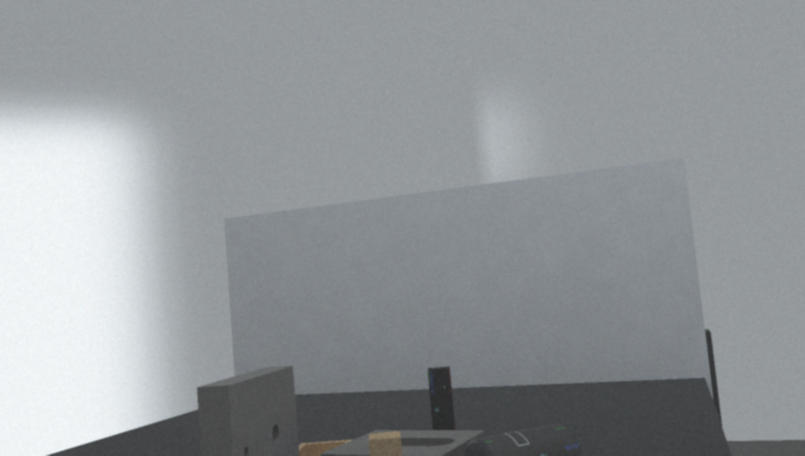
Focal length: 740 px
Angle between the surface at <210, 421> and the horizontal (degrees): 90
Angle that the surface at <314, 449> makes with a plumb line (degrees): 0
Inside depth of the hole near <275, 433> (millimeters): 6
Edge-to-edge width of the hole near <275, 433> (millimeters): 19
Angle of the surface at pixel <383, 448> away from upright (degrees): 0
